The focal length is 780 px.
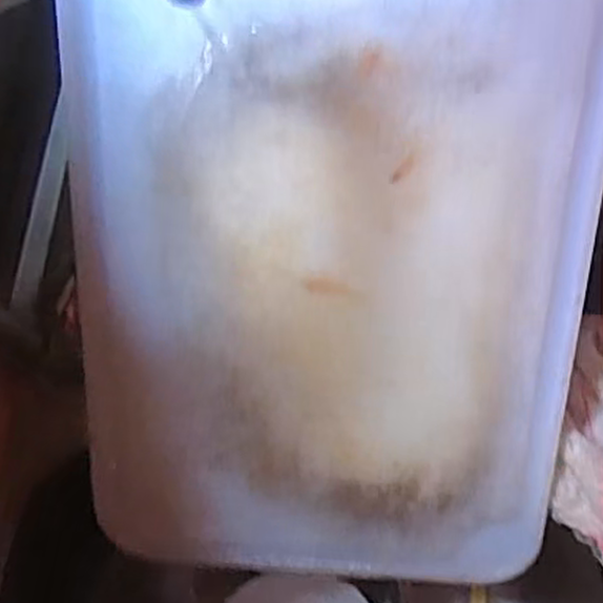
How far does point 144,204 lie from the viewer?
43.0 cm

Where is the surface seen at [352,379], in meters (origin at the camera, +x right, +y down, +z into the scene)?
(0.030, 0.044, 0.451)

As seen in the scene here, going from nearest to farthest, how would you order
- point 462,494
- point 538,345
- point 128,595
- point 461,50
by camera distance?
point 461,50 < point 538,345 < point 462,494 < point 128,595

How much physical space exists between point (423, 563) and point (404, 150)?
10.62 inches

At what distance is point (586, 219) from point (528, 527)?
20.6cm

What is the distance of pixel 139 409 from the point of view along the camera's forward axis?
1.601ft

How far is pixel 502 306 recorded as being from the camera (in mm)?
417

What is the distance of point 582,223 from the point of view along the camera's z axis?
1.292 feet

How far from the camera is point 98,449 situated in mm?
513

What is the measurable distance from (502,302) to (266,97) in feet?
0.545

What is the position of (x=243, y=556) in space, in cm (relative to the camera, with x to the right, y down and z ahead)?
(-3.6, 16.2, 51.7)

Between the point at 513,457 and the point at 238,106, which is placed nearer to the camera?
the point at 238,106

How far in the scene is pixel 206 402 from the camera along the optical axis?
474mm

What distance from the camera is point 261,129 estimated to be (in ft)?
1.303

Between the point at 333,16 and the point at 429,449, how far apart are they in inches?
10.01

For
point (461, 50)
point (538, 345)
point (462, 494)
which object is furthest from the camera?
point (462, 494)

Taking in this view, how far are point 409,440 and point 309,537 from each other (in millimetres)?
97

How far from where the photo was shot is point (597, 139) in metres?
0.379

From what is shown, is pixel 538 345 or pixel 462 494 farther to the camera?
pixel 462 494

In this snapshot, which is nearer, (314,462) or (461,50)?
(461,50)

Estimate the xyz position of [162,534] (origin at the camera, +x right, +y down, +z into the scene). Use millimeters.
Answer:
(-88, 147, 519)

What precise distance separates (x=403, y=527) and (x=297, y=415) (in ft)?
0.337

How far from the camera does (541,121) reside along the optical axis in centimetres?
37.7
